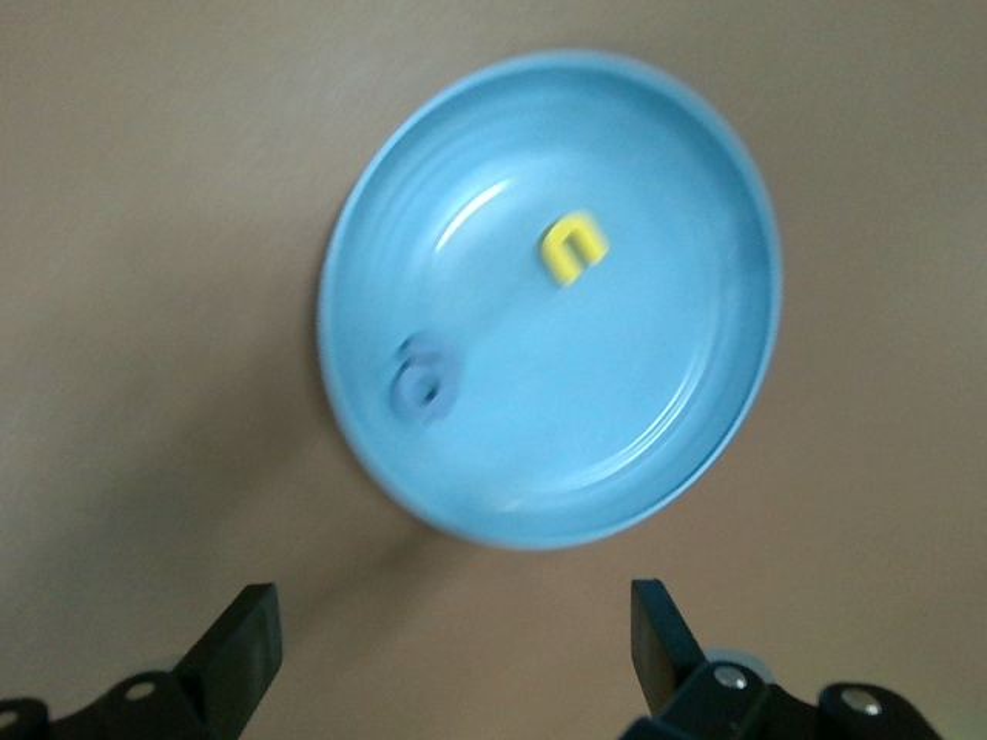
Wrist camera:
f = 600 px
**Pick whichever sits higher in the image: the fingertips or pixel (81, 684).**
The fingertips

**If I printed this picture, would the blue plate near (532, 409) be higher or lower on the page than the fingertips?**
Higher

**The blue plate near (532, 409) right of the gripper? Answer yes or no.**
Yes

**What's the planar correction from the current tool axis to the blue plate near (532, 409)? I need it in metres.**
0.028 m to the right, 0.032 m up

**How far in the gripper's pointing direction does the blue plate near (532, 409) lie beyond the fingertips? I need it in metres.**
About 0.104 m

